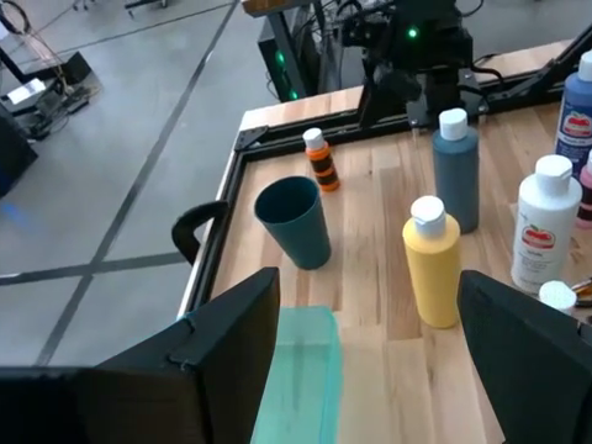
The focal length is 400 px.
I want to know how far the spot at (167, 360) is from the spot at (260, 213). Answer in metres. Somewhere around 0.432 meters.
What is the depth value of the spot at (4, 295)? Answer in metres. Maybe 2.176 meters.
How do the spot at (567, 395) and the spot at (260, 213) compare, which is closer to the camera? Going with the spot at (567, 395).
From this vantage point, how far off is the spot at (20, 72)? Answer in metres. It's about 3.922 meters away.
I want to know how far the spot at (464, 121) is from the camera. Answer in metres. Close to 0.391 meters.
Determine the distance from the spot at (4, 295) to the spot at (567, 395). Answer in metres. That's roughly 2.629 meters.
